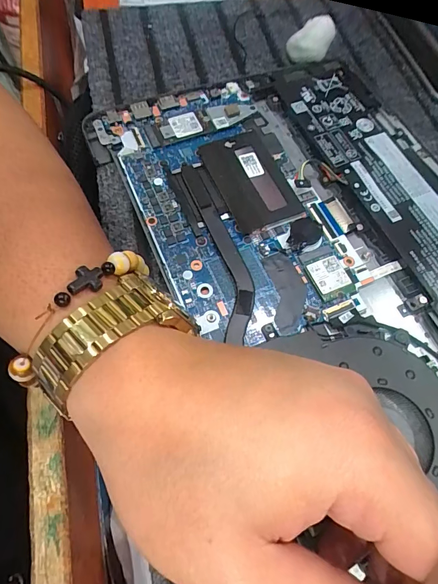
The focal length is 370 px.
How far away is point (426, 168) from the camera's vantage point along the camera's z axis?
0.265m

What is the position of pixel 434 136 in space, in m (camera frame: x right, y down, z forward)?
(0.171, -0.123, 0.291)

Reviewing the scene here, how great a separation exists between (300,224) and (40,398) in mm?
185

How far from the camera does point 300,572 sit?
11.1 centimetres

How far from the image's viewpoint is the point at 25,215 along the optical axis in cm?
15.8

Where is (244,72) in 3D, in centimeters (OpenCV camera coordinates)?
(2.1, -18.4, 30.8)

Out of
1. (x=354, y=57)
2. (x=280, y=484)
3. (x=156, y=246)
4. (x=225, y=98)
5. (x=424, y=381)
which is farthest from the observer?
(x=354, y=57)

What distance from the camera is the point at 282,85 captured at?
298 mm

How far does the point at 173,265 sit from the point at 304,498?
0.152 m

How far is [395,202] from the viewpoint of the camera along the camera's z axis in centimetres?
24.7

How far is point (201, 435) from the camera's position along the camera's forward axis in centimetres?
10.8

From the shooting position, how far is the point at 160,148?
0.260 metres

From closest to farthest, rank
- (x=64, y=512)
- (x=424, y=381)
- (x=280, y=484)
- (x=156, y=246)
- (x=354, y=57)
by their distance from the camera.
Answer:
(x=280, y=484)
(x=64, y=512)
(x=424, y=381)
(x=156, y=246)
(x=354, y=57)

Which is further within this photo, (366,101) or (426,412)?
(366,101)

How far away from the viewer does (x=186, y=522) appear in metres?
0.106

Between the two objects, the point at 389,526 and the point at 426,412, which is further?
the point at 426,412

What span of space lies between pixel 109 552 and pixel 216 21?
1.446ft

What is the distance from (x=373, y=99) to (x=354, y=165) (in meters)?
0.082

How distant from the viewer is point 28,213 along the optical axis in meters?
0.159

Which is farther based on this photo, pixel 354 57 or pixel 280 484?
pixel 354 57

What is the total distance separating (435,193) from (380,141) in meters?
0.056

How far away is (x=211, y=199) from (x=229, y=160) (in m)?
0.037

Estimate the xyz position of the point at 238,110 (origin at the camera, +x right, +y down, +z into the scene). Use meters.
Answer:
(0.015, -0.138, 0.279)
